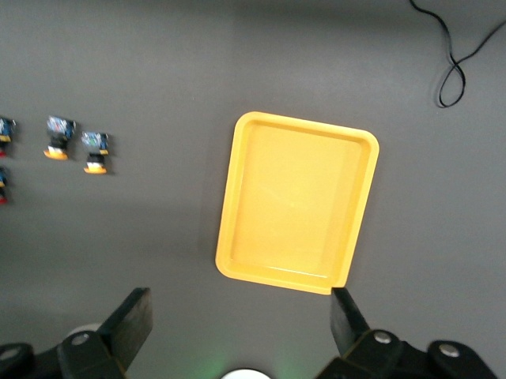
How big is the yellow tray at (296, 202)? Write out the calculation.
Physical span ≈ 33.6 cm
Edge pixels: (280, 287), (310, 121)
Apparent span = sqrt((310 - 280)^2 + (287 - 121)^2) = 169 px
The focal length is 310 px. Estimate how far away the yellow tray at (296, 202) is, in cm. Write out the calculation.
Depth = focal length * physical span / apparent span = 310 * 33.6 / 169 = 61.6 cm
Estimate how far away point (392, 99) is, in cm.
55.7
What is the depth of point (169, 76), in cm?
57.5
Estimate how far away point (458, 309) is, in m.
0.640
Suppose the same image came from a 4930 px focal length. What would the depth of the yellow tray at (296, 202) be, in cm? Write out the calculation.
Depth = focal length * physical span / apparent span = 4930 * 33.6 / 169 = 980.2 cm
